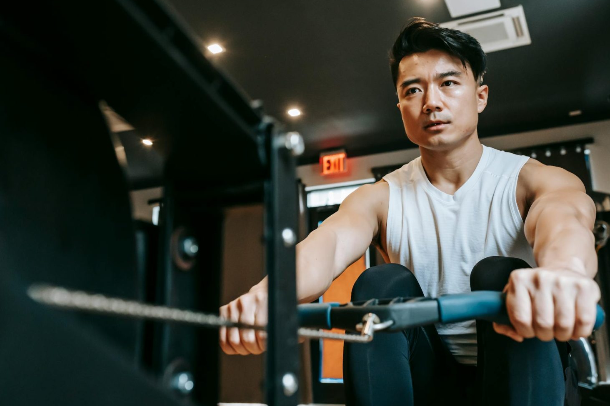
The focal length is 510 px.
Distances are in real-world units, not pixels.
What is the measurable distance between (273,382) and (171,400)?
2.8 inches

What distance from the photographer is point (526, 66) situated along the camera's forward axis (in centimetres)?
311

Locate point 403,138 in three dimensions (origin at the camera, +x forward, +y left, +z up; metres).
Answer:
(4.23, -0.83, 0.54)

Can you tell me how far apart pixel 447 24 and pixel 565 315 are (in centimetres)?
246

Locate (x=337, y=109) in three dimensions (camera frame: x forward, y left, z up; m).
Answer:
(3.62, -0.23, 0.67)

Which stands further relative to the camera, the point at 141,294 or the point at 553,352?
the point at 553,352

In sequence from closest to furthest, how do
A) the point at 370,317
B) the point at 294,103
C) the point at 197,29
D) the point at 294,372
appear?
the point at 294,372
the point at 370,317
the point at 197,29
the point at 294,103

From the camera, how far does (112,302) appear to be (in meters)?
0.23

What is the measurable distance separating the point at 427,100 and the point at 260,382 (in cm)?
107

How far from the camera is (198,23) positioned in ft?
8.86

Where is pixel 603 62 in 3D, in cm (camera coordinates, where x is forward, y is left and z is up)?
(310, -184, 87)

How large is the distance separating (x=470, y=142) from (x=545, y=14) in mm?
1777

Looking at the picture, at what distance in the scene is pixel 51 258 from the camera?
0.28 m

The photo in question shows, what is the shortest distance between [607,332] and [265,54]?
7.97 feet

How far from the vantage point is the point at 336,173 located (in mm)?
4499

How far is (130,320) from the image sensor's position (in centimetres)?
34

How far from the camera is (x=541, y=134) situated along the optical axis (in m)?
3.99

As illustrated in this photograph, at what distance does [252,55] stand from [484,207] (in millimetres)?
2157

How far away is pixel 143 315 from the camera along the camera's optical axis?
0.25 metres

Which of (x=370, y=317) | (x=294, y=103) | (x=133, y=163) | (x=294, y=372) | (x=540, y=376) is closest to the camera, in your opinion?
(x=294, y=372)

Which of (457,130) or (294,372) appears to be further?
(457,130)

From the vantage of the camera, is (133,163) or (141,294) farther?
(133,163)

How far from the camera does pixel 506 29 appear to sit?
272 cm
